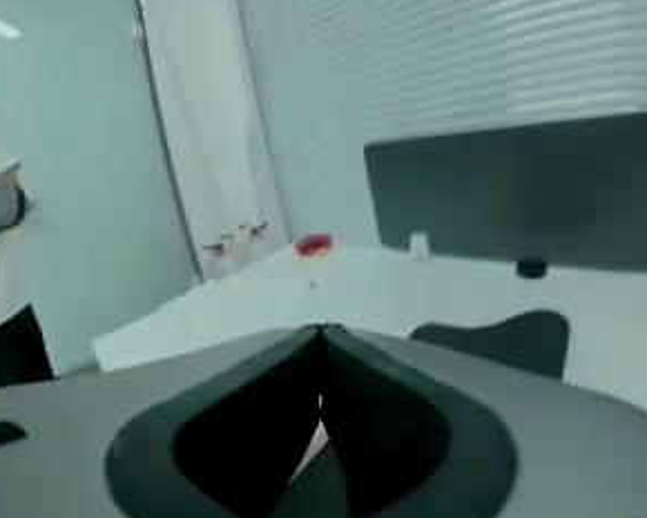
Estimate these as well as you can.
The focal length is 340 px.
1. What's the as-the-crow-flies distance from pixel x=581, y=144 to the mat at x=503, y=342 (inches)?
That's roughly 11.7 in.
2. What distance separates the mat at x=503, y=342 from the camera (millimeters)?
Its depth is about 420 mm.
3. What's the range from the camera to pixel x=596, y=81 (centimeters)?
It's about 35.9 cm away.
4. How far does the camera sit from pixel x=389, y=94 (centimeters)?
That's 60.2 cm.
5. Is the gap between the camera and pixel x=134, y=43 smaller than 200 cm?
Yes.
